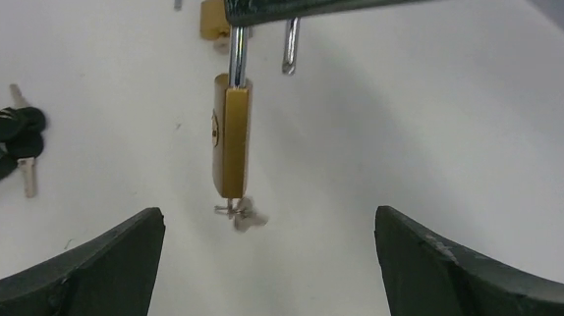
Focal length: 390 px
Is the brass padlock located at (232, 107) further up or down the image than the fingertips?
Up
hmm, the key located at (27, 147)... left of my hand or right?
Left
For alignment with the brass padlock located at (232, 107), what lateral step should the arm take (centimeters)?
1.3 centimeters left
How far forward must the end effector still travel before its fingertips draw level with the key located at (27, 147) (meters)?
0.127 meters
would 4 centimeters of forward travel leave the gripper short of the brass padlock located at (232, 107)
No
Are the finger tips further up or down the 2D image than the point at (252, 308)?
Up
